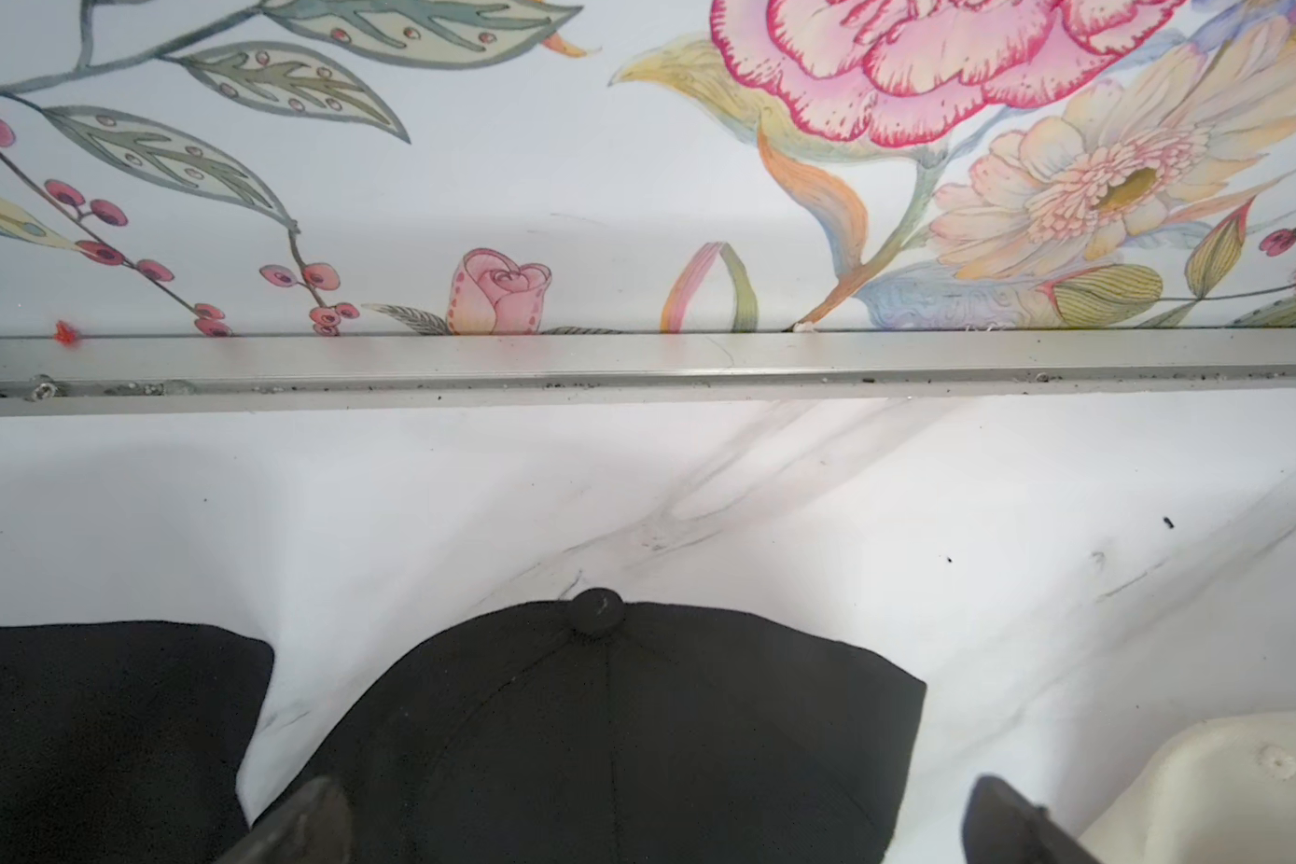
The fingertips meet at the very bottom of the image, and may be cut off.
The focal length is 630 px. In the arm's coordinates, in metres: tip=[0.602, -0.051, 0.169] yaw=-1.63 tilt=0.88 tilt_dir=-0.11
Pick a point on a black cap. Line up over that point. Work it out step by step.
Black cap: at (621, 780)
Spot straight below the gripper: (644, 791)
Offset right in the picture ≈ -0.005 m
Offset up in the picture ≈ 0.002 m
Picture right, in the arm's axes = (cos(yaw), sin(yaw)) = (cos(-1.63), sin(-1.63)) = (-0.059, -0.998)
Picture up, in the arm's axes = (-sin(yaw), cos(yaw)) = (0.998, -0.059)
Move = offset right * picture right + offset up * picture up = -0.005 * (-0.059, -0.998) + 0.002 * (0.998, -0.059) = (0.002, 0.005) m
Target = tip + move = (0.602, -0.051) + (0.002, 0.005) = (0.604, -0.046) m
Distance to move = sqrt(0.002^2 + 0.005^2) = 0.005 m
Lined up before the move (within 0.02 m)? 0.005 < 0.02, so yes
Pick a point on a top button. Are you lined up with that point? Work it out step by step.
Top button: at (596, 608)
Spot straight below the gripper: (644, 791)
Offset right in the picture ≈ -0.013 m
Offset up in the picture ≈ 0.042 m
Picture right, in the arm's axes = (cos(yaw), sin(yaw)) = (cos(-1.63), sin(-1.63)) = (-0.059, -0.998)
Picture up, in the arm's axes = (-sin(yaw), cos(yaw)) = (0.998, -0.059)
Move = offset right * picture right + offset up * picture up = -0.013 * (-0.059, -0.998) + 0.042 * (0.998, -0.059) = (0.043, 0.010) m
Target = tip + move = (0.602, -0.051) + (0.043, 0.010) = (0.645, -0.041) m
Distance to move = sqrt(0.043^2 + 0.010^2) = 0.044 m
Lined up (within 0.02 m)? 0.044 >= 0.02, so no
